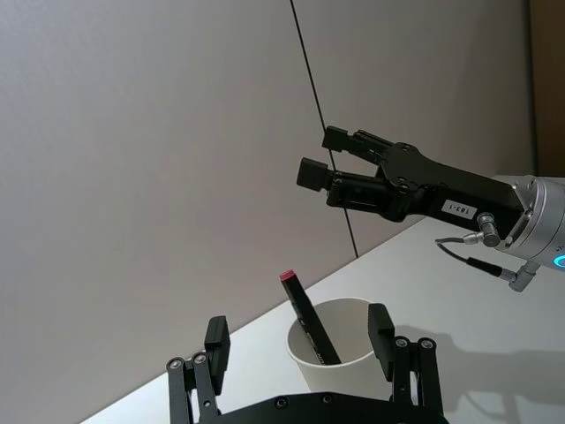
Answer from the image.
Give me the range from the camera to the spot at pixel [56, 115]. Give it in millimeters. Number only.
384
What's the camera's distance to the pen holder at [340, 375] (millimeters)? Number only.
256
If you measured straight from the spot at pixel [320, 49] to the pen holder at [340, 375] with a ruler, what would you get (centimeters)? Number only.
45.7
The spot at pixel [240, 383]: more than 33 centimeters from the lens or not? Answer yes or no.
yes
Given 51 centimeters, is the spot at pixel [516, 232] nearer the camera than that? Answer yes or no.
yes
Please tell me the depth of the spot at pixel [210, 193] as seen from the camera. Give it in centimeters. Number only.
48.1
